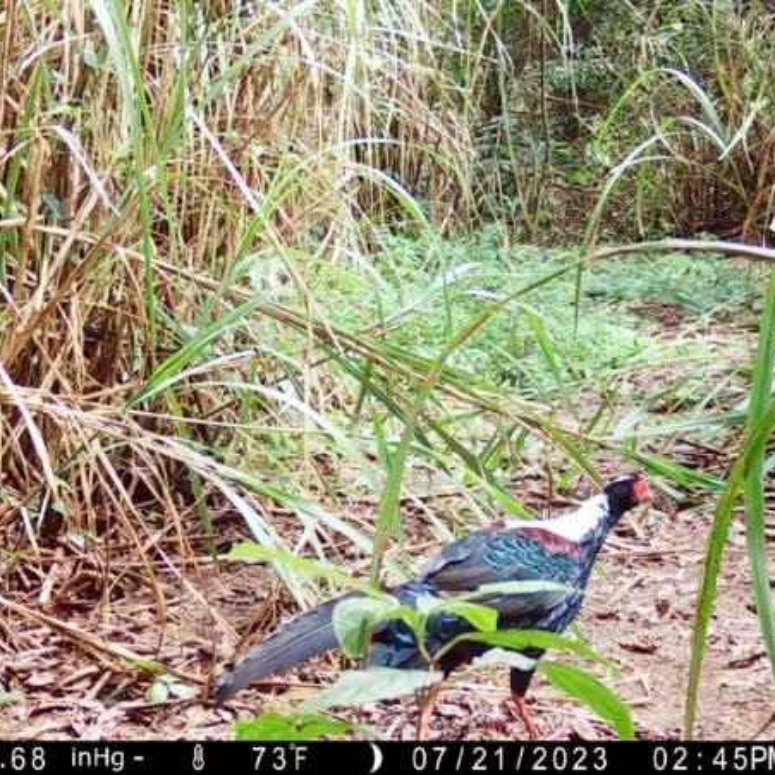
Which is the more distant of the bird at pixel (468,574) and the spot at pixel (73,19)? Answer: spot at pixel (73,19)
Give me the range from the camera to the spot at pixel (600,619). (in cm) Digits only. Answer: 286.9
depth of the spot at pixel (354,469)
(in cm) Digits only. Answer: 325.5
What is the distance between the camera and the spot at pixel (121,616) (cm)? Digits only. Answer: 273.3
